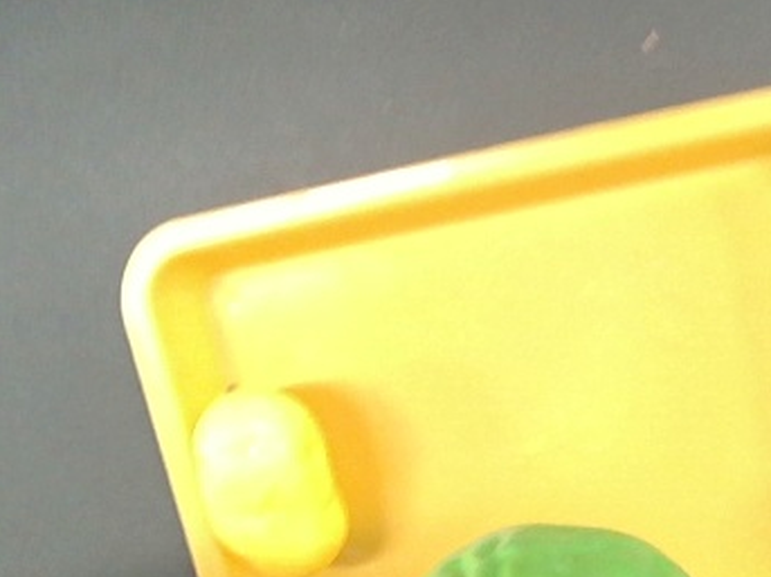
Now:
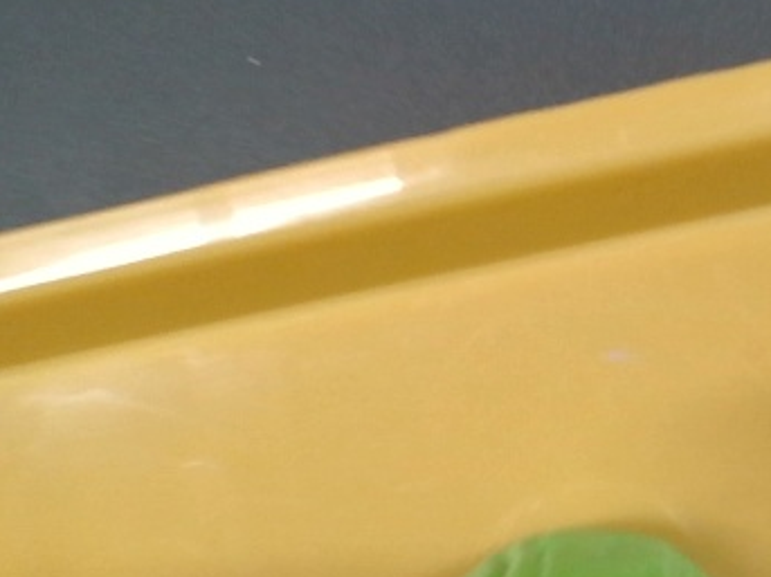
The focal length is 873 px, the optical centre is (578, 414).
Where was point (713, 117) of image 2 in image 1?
[609, 144]
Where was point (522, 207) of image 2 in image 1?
[520, 186]
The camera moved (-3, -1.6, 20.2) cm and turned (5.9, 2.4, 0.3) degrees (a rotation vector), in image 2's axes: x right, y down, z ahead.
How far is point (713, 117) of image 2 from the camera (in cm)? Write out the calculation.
Match in image 1: (609, 144)
Lens distortion: small
Corrected for the turn = (609, 144) rotated by (-5.9, -2.4, -0.3) degrees = (571, 240)
Disparity in x = 571 - 713 = -142 px
Pixels from centre = 571 - 578 = -7 px
Depth = (focal length * move right - pixels from centre * move ahead) / disparity = (873 * (-3) - (-7) * 20.2) / (-142) = (-2619 - (-141.4)) / (-142) = -2477.6 / (-142) = 17.4 cm
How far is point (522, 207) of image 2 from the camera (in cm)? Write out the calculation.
Match in image 1: (520, 186)
Lens distortion: small
Corrected for the turn = (520, 186) rotated by (-5.9, -2.4, -0.3) degrees = (484, 280)
Disparity in y = 280 - 207 = 73 px
Pixels from centre = 280 - 414 = -134 px
Depth = (focal length * move down - pixels from centre * move ahead) / disparity = (873 * (-1.6) - (-134) * 20.2) / 73 = (-1396.8 - (-2706.8)) / 73 = 1310 / 73 = 17.9 cm
